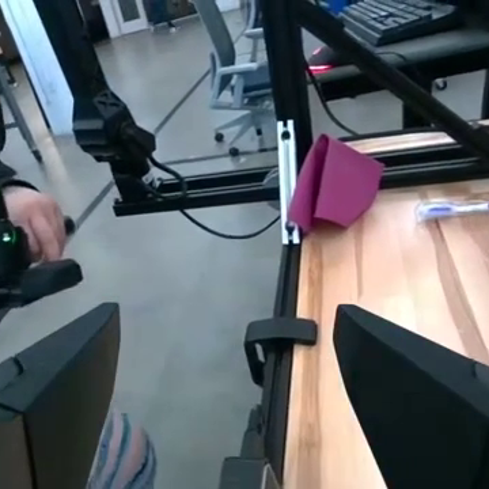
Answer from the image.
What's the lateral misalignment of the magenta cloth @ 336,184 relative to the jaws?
15.5 cm to the right
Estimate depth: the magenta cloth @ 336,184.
49.0 cm
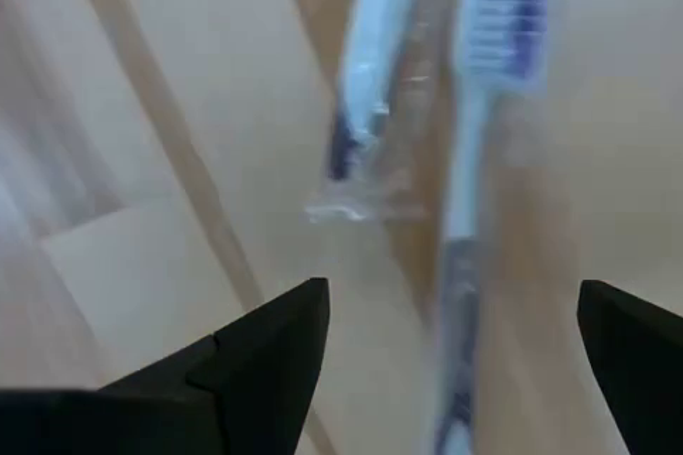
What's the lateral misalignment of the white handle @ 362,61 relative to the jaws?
2.1 cm to the left
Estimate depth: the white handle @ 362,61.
9.4 cm
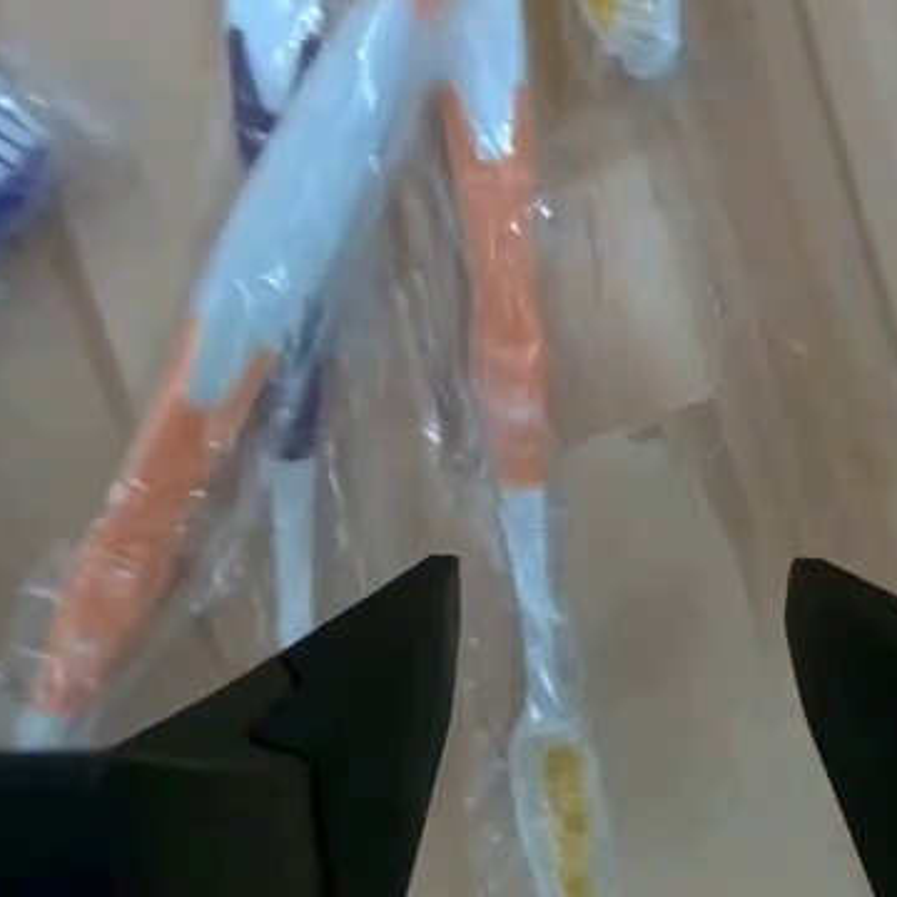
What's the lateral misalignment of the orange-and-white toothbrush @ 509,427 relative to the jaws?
1.7 cm to the left
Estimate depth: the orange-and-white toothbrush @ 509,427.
12.7 cm
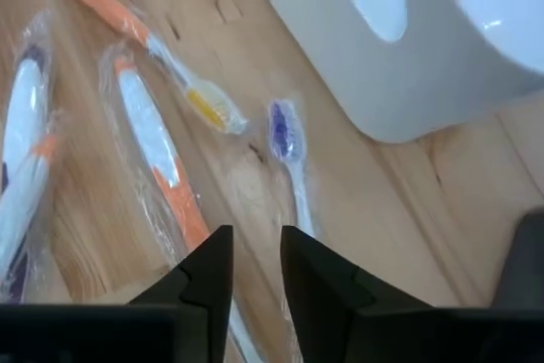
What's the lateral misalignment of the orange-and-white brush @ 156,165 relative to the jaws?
4.2 cm to the left
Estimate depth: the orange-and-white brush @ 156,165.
14.7 cm
